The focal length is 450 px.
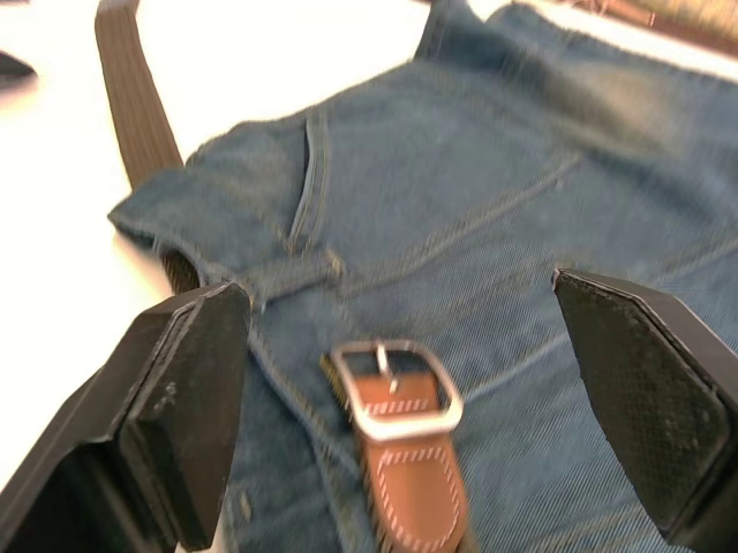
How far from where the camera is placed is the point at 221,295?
0.09m

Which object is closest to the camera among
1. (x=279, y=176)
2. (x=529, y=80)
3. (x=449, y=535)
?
(x=449, y=535)

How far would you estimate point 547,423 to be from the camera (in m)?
0.17

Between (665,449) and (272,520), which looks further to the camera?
(272,520)

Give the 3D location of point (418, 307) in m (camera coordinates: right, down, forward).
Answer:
(0.022, 0.018, 0.201)

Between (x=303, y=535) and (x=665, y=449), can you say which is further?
(x=303, y=535)

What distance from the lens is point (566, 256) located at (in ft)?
0.76

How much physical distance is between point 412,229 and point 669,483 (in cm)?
17.9

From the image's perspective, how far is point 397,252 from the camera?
0.22m

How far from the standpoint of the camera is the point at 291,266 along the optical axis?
203mm

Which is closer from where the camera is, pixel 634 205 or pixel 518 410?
pixel 518 410

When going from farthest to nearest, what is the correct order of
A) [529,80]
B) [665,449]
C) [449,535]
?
[529,80]
[449,535]
[665,449]

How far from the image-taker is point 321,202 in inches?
9.39

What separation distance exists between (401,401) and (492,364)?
0.05m

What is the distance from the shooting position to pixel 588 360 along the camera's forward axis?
8.8cm

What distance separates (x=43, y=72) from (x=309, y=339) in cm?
30.3

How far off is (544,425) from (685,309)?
114 mm

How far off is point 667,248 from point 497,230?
3.58 inches

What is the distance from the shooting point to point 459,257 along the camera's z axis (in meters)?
0.23

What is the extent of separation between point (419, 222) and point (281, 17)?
0.891 feet

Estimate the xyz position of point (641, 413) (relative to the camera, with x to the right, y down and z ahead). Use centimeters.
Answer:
(4.4, 2.3, 7.1)

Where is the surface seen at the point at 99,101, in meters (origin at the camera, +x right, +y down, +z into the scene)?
(-0.183, -0.111, 0.301)

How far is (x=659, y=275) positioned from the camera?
0.23m
